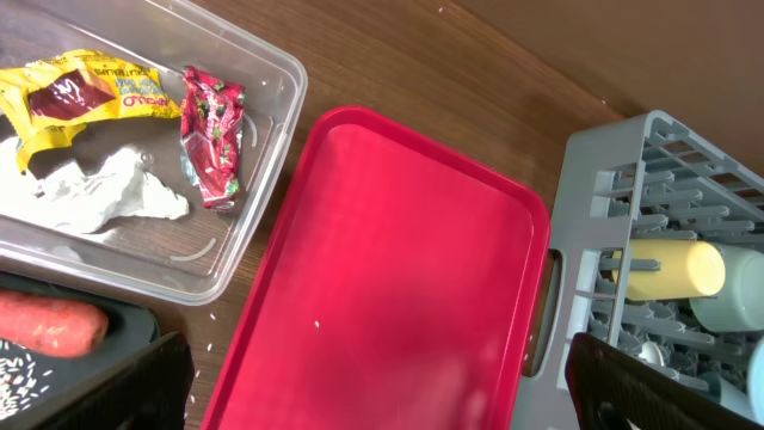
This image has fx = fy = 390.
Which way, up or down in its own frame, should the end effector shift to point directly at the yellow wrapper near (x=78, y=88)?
Up.
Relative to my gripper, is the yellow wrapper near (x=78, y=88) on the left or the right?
Left.
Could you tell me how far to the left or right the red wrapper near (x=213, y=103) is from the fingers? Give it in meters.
Left: 0.144 m.
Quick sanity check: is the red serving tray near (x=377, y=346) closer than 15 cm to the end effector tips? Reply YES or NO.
NO.
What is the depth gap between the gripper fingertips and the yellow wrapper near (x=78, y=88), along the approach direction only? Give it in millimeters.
208 mm.
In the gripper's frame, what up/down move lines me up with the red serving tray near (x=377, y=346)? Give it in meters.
Down: 0.209 m.
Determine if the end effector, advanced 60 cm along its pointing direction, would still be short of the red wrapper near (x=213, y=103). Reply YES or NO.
NO.
